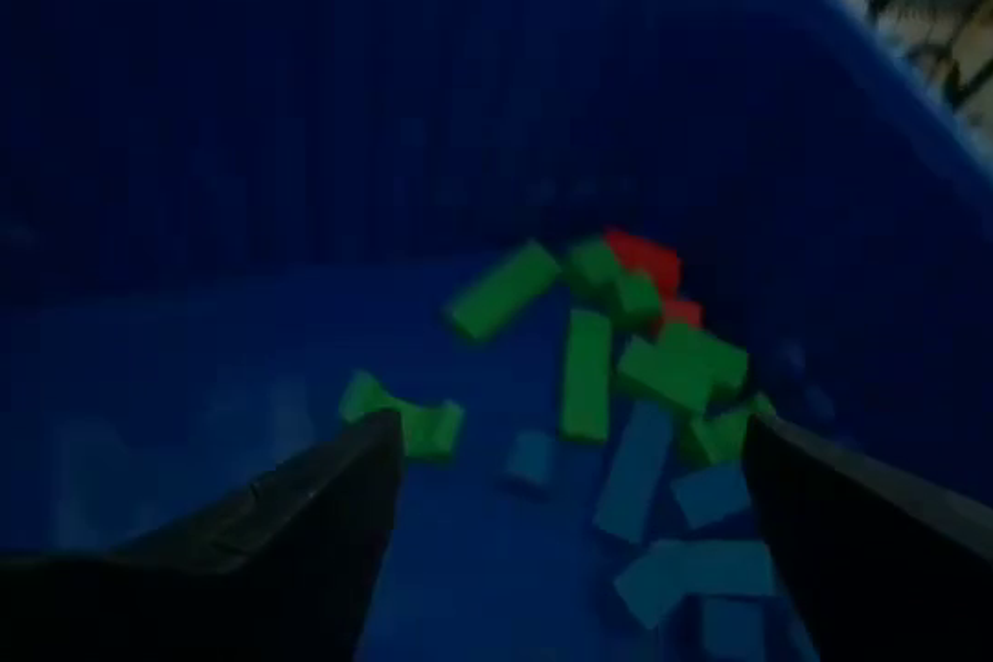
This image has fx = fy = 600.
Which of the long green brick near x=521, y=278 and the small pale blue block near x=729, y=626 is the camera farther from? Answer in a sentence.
Of the long green brick near x=521, y=278 and the small pale blue block near x=729, y=626, the one sitting further away is the long green brick.
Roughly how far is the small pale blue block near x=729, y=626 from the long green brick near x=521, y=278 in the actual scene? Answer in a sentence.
A string stretched from the small pale blue block near x=729, y=626 to the long green brick near x=521, y=278 would measure 23.5 cm.
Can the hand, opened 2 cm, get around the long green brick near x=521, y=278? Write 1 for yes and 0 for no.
0
